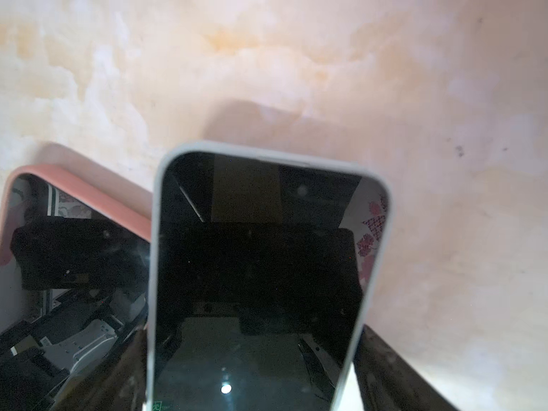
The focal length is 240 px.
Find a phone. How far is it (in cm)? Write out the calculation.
Location: (270, 224)
Edges: (149, 282), (372, 293)
Size in the image = sqrt((372 - 149)^2 + (293 - 282)^2) = 223 px
Actual size ≈ 7.4 cm
Depth = focal length * actual size / size in the image = 240 * 7.4 / 223 = 8.0 cm
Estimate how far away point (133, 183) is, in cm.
9.7
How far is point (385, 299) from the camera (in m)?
0.09
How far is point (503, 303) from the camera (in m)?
0.09
